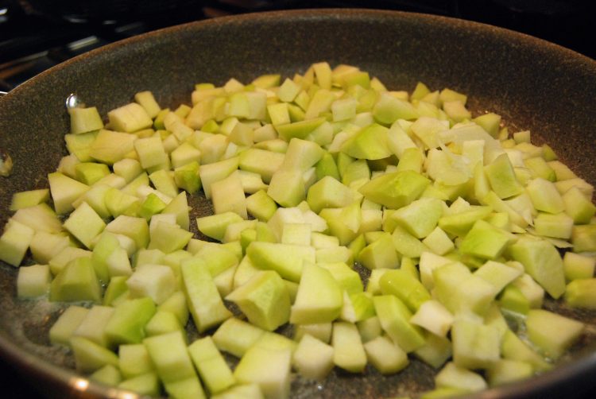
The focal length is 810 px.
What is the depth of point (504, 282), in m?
0.32
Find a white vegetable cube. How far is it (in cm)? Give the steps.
Pixel: (210, 365)
Edge pixels: (196, 340), (225, 389)
Size in the image = sqrt((225 - 196)^2 + (389 - 340)^2) = 57 px
Real size: about 2.1 cm
Distance = focal length * real size / size in the image = 810 * 2.1 / 57 = 29.8 cm
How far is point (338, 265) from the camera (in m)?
0.34
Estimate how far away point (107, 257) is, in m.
0.35
